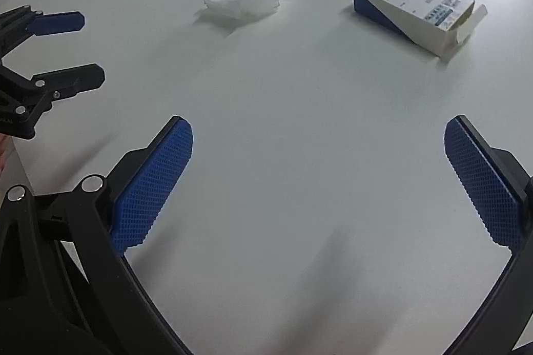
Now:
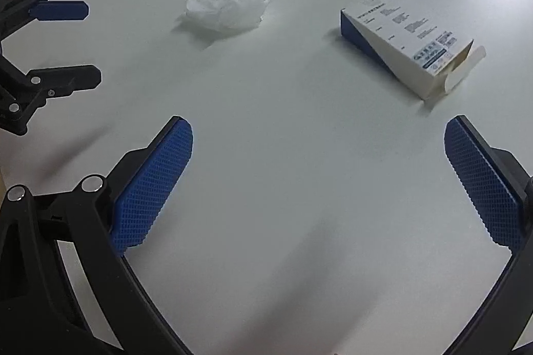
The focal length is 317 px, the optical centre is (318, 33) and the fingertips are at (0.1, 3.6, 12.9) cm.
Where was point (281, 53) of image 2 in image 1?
[301, 32]
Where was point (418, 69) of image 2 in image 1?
[430, 28]
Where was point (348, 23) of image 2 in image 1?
out of view
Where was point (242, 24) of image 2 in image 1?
[262, 10]
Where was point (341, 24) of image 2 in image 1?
[354, 0]
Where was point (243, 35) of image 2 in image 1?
[262, 21]
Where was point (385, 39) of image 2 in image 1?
[397, 6]
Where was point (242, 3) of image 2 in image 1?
out of view
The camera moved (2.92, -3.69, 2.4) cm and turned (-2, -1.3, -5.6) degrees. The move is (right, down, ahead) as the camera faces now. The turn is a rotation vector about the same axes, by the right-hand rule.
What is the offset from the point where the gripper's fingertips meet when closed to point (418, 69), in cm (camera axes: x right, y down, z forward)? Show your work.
In image 1: (430, 28)
Lens distortion: small
Corrected for the turn = (430, 28) rotated by (2, 1.3, 5.6) degrees = (439, 28)
Parallax in y = 28 - 69 = -41 px
Pixels from centre = 28 - 33 = -5 px
Depth = (focal length * move down - pixels from centre * move ahead) / parallax = (317 * (-3.69) - (-5) * 2.4) / (-41) = (-1169.73 - (-12)) / (-41) = -1157.73 / (-41) = 28.2 cm
Right of the camera ≈ 9.3 cm
Down from the camera ≈ 3.4 cm
Offset = (right, down, depth) - fingertips = (9.3, 3.4, 28.2) - (0.1, 3.6, 12.9) = (9.2, -0.2, 15.3) cm
Between the fingers? no
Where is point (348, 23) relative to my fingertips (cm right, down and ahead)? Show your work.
In image 1: out of view, so can't triangulate
Estimated depth ≈ 33.2 cm
Right of the camera = (x - centre x) * depth / focal length = (348 - 318) * 33.2 / 317 = 3.1 cm
Down from the camera = (y - centre y) * depth / focal length = (23 - 33) * 33.2 / 317 = -1.0 cm
Offset = (right, down, depth) - fingertips = (3.1, -1.0, 33.2) - (0.1, 3.6, 12.9) = (3.0, -4.6, 20.3) cm
Between the fingers? no
